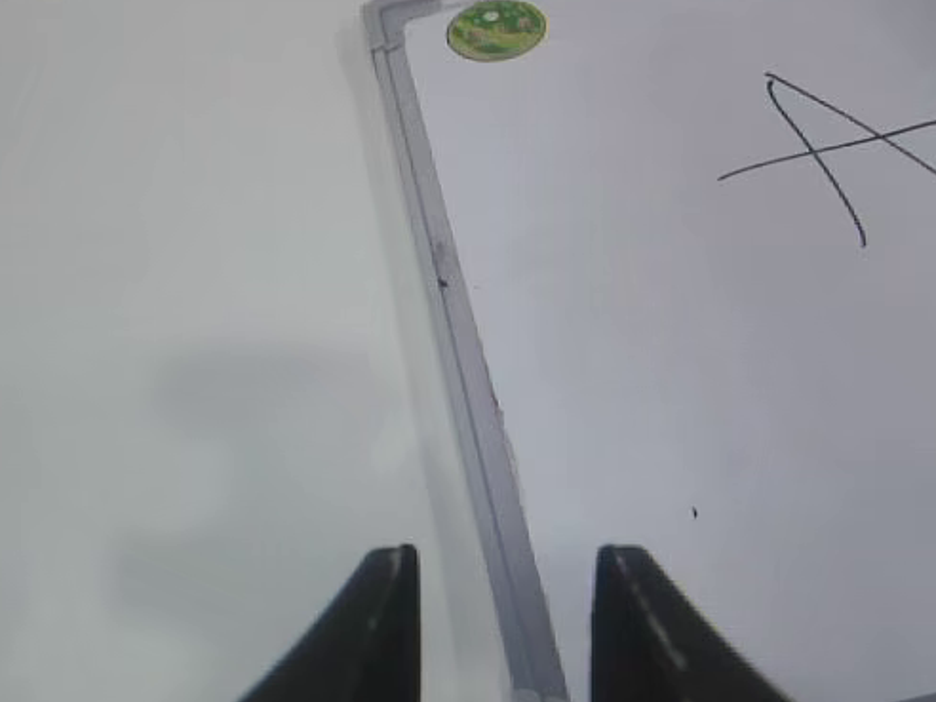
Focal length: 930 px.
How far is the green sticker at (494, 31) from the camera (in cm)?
53.7
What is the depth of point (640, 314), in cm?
41.3
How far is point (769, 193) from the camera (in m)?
0.448
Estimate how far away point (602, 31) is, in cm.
53.1
